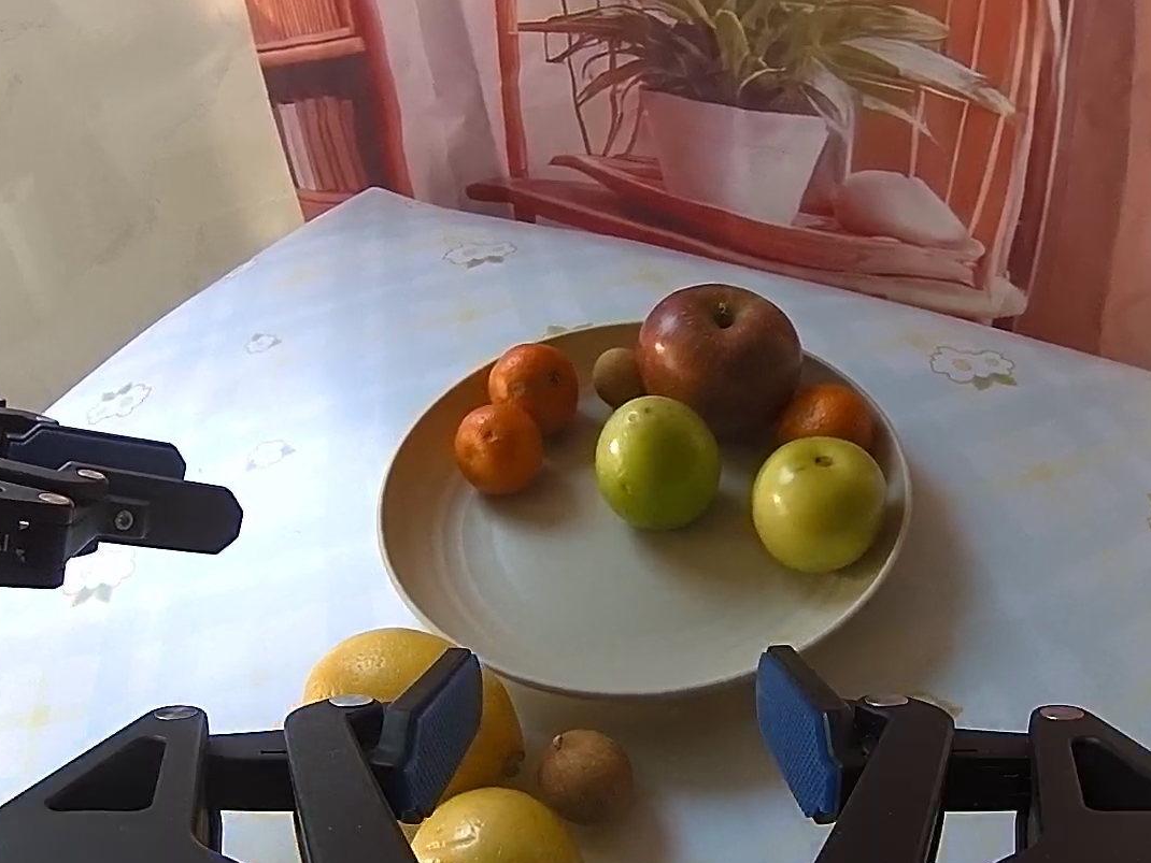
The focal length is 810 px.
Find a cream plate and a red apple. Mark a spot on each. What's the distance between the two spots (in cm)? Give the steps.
Cream plate: pixel (570, 585), depth: about 28.5 cm
Red apple: pixel (721, 359), depth: about 29.7 cm
Offset in the image plane: about 9.9 cm
Depth offset = 29.7 - 28.5 = 1.2 cm
Total distance = sqrt(offset in the image plane^2 + depth offset^2) = sqrt(9.9^2 + 1.2^2) = 10.0 cm
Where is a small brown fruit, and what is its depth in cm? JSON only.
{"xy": [615, 372], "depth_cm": 34.4}
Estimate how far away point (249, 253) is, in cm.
100.1
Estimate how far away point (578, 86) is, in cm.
55.8
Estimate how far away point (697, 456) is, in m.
0.276
